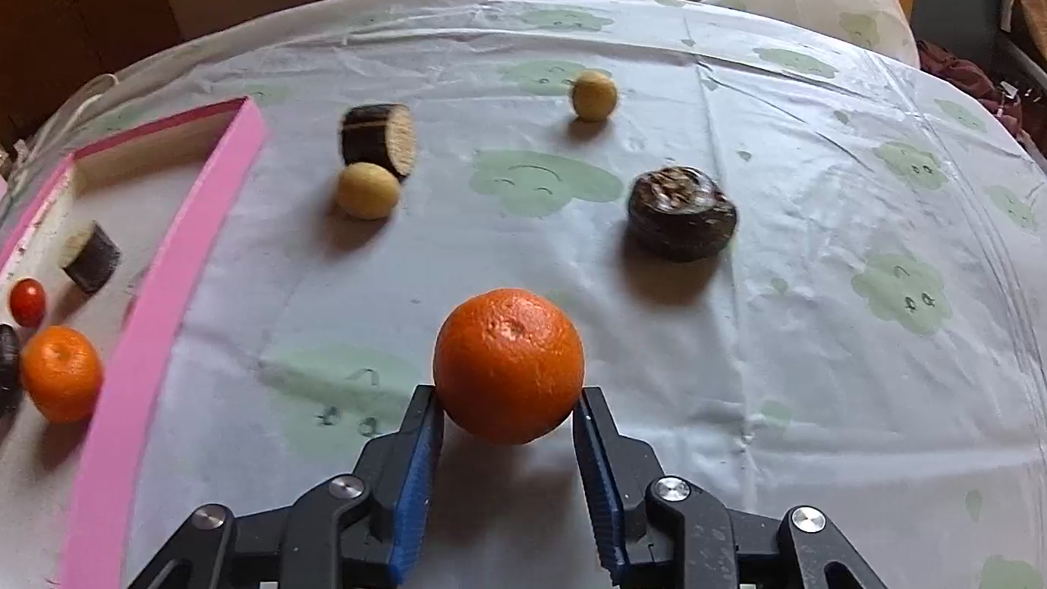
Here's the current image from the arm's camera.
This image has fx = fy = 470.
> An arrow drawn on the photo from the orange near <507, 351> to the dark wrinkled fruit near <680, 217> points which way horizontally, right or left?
Right
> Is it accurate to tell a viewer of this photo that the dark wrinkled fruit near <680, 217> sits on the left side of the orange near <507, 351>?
No
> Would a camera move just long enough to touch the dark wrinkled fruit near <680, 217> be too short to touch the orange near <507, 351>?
No
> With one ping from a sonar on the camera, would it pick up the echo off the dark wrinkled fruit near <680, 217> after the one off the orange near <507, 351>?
Yes
